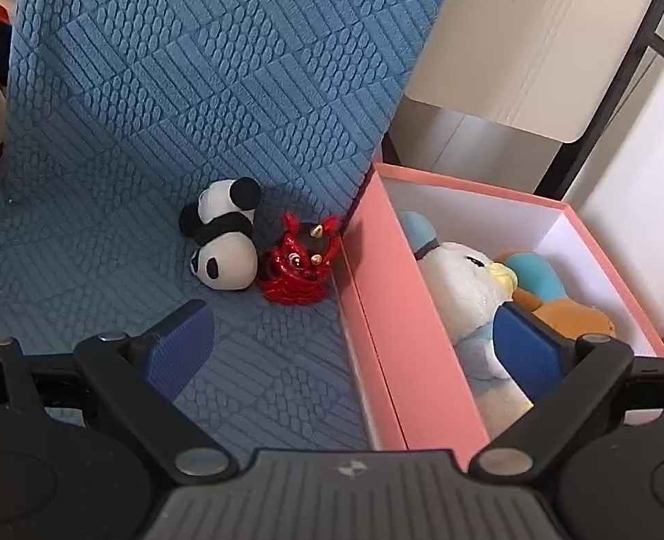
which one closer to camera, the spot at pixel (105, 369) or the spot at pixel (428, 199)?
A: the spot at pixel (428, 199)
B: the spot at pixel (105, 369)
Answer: B: the spot at pixel (105, 369)
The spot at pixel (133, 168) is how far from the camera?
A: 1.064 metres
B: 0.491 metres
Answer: B: 0.491 metres
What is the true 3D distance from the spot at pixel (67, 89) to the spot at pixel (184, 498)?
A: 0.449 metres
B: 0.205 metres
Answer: A: 0.449 metres
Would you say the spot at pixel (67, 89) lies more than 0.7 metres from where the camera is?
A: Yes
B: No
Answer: B: No
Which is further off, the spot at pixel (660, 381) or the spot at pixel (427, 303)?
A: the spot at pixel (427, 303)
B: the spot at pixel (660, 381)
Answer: A: the spot at pixel (427, 303)
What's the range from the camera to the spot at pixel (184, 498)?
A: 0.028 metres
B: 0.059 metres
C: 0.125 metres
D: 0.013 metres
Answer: B: 0.059 metres
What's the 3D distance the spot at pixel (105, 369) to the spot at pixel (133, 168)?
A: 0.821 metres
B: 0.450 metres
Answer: B: 0.450 metres
